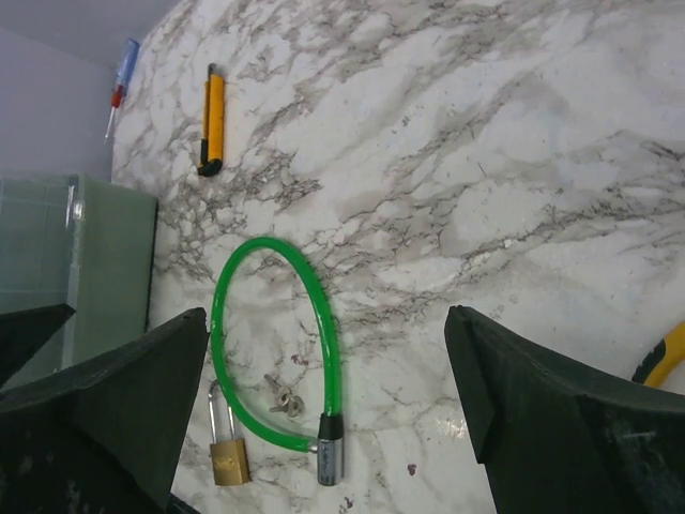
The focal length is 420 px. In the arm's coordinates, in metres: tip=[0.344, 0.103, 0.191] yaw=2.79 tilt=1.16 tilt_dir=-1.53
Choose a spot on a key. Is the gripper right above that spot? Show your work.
Key: at (280, 394)
Spot straight below the gripper: (513, 315)
Offset right in the image: about -0.238 m
Offset up in the image: about -0.076 m
Image right, in the arm's axes = (cos(yaw), sin(yaw)) = (cos(2.79), sin(2.79)) = (-0.939, 0.344)
Image up, in the arm's axes = (-sin(yaw), cos(yaw)) = (-0.344, -0.939)
Move = offset right * image right + offset up * image up = -0.238 * (-0.939, 0.344) + (-0.076) * (-0.344, -0.939) = (0.250, -0.011) m
New position = tip + move = (0.344, 0.103) + (0.250, -0.011) = (0.594, 0.092) m
Length of the move = sqrt(0.250^2 + (-0.011)^2) = 0.250 m
Lined up (within 0.02 m)? 0.250 >= 0.02, so no
